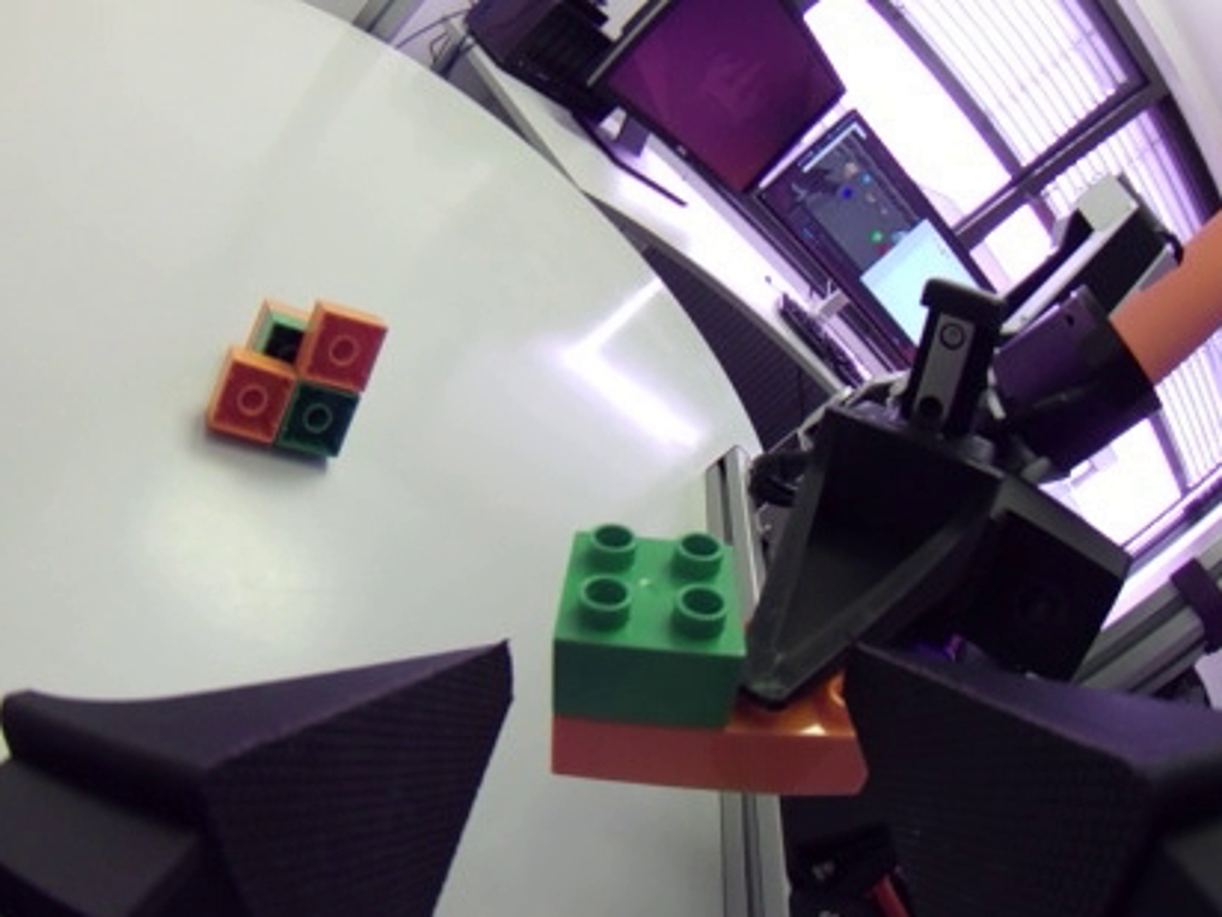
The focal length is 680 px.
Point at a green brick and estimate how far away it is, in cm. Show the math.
Position in the image: (651, 633)
Edges: (559, 618), (742, 635)
Span in pixels = sqrt((742 - 559)^2 + (635 - 618)^2) = 184 px
Real span ≈ 3.1 cm
Depth = focal length * real span / span in pixels = 680 * 3.1 / 184 = 11.5 cm
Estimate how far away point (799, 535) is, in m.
0.150
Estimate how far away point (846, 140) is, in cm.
161.8
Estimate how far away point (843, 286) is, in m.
1.878
